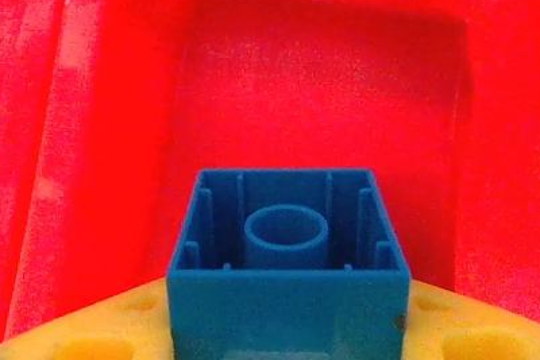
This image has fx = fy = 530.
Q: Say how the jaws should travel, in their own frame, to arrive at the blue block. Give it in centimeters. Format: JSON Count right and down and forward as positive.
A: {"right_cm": 0.2, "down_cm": -2.2, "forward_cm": -1.6}
